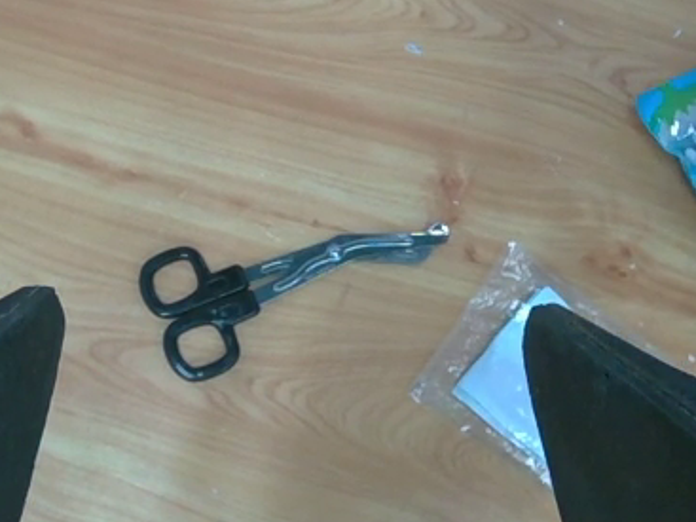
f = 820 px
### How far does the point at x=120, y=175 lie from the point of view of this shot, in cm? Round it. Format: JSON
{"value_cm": 39}

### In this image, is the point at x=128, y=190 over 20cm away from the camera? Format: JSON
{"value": true}

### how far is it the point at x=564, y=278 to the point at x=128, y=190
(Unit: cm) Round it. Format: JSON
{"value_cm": 22}

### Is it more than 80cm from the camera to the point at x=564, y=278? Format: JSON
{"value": false}

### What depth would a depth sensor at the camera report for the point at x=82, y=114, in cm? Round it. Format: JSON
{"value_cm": 39}

